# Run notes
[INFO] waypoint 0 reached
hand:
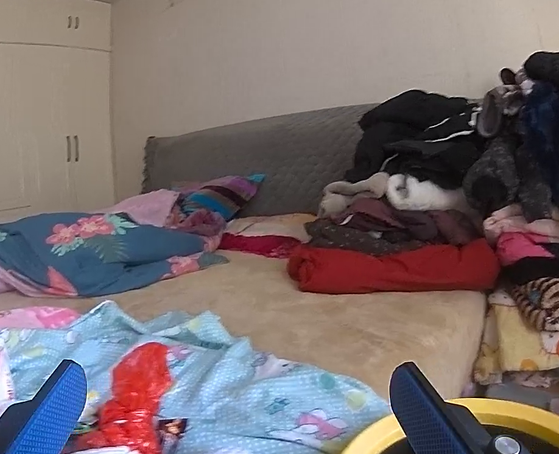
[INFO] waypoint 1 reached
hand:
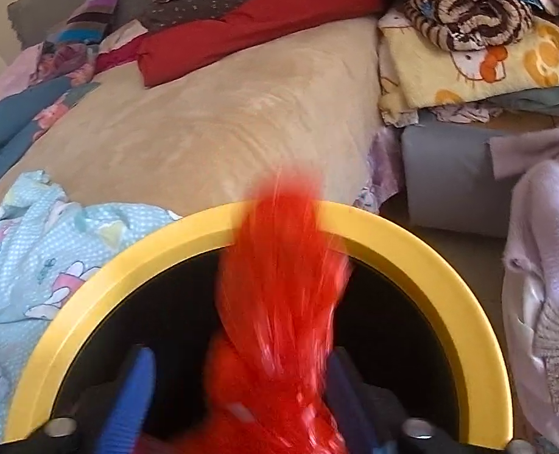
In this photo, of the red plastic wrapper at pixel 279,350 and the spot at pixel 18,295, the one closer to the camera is the red plastic wrapper at pixel 279,350.
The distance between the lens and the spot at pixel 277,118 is 44.5cm.
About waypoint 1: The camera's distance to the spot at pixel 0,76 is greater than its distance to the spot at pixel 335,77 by 61.4cm.
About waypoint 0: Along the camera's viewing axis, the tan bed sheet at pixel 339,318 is 69.2cm out.
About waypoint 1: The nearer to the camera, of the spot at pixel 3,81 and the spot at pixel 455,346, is the spot at pixel 455,346.
